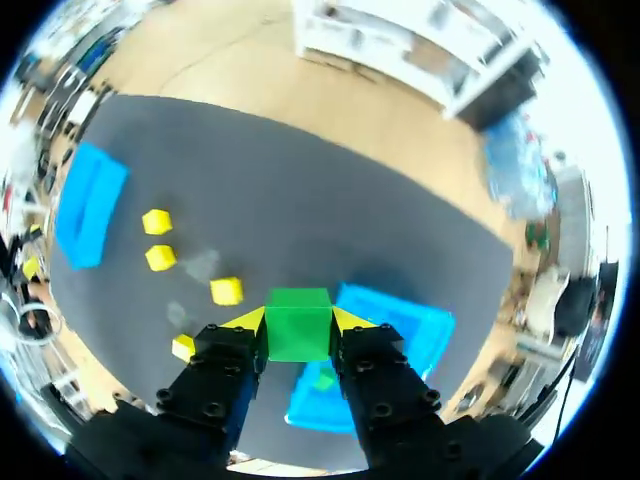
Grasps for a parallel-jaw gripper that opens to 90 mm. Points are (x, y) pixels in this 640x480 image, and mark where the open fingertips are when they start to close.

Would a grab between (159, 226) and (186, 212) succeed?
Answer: No

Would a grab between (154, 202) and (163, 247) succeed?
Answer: No

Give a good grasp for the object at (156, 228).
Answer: [[158, 237], [161, 207]]

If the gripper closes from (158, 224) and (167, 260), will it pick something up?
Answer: No

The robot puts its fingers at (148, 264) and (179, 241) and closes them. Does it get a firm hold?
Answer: Yes

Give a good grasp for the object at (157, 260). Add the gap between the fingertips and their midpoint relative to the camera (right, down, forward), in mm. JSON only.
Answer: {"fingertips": [[162, 238], [166, 275]], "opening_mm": 59, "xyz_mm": [-229, 38, 281]}

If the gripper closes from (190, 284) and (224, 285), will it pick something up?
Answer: No

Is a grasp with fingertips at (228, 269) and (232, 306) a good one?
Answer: Yes

